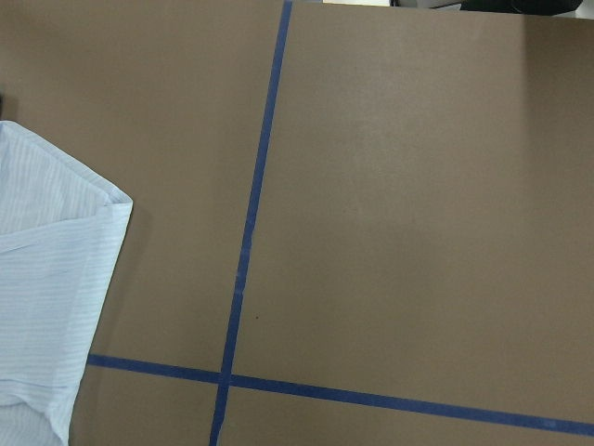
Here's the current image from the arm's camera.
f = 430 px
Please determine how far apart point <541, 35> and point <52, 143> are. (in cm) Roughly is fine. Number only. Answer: 53
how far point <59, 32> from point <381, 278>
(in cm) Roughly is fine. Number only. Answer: 45
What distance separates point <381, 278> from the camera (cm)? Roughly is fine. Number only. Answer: 40
